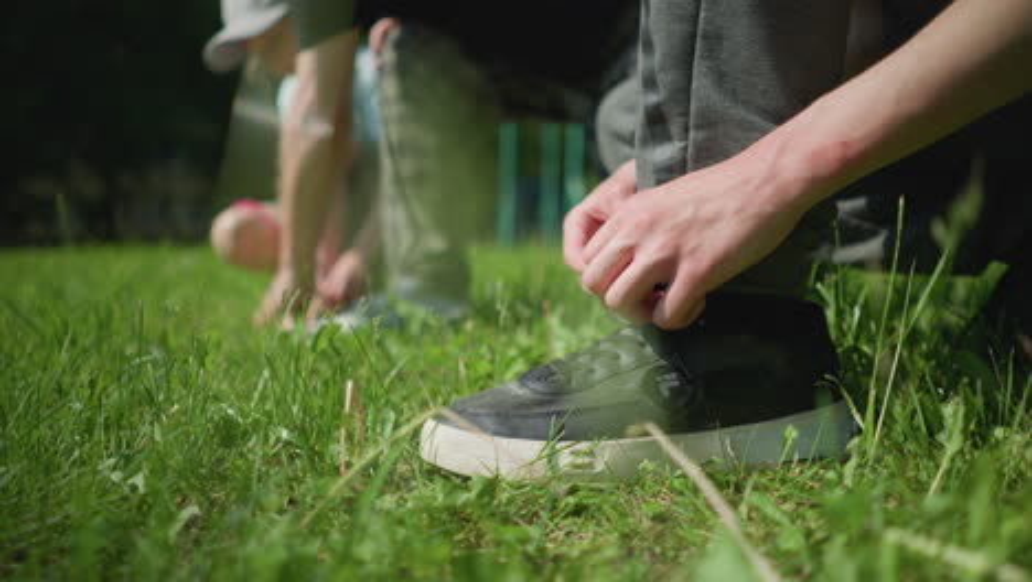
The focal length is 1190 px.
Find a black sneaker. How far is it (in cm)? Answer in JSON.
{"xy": [664, 386], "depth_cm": 81.1}
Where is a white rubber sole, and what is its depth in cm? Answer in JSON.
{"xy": [636, 450], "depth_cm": 78.9}
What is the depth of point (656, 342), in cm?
82.9
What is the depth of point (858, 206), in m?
0.940
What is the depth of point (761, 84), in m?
0.782
